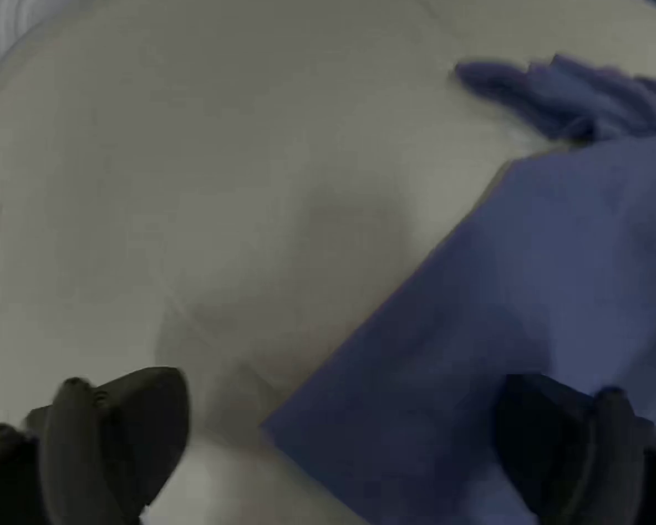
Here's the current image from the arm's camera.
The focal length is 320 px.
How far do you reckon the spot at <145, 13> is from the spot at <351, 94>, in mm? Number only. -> 319
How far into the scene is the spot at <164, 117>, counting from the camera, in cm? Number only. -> 16.6
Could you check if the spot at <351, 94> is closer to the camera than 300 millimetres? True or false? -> true
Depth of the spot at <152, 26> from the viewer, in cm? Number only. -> 23.0
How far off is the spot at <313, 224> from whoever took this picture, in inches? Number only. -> 5.1
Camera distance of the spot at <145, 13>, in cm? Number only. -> 25.2
